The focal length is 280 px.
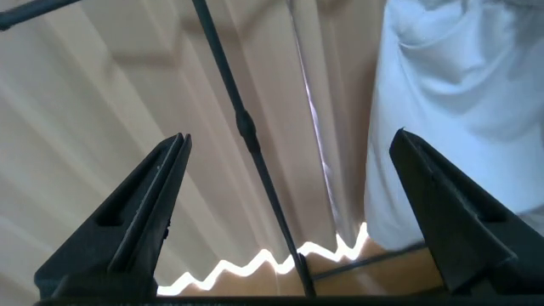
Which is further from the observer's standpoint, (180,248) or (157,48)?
(180,248)

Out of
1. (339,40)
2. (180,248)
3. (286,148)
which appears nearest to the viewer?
(339,40)

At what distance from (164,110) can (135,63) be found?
0.437 feet

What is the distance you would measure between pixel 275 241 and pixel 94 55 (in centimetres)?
92.9

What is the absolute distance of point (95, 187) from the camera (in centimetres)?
85.7

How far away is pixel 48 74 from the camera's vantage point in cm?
63.2

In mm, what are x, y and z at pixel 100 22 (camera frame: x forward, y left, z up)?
(577, 347, 273)

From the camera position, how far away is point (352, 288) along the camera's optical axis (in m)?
1.092

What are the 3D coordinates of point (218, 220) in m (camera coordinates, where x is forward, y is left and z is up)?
(1.057, 0.182, -0.260)

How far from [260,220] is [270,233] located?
9.3 centimetres

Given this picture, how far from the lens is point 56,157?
773mm

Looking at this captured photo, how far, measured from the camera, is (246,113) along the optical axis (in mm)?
522

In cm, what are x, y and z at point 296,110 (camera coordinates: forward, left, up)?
(76.0, -8.1, 11.5)

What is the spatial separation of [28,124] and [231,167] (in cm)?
54.3

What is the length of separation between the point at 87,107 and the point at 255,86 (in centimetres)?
42.8

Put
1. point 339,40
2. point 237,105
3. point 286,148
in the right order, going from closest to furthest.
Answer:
point 237,105
point 339,40
point 286,148

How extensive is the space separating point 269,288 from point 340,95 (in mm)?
895

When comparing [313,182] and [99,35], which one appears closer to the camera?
[99,35]

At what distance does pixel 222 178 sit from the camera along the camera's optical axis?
925 millimetres

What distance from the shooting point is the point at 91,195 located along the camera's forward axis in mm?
875

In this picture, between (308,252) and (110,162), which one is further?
(308,252)

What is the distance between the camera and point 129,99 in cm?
68.9

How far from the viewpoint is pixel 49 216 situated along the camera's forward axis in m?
0.899
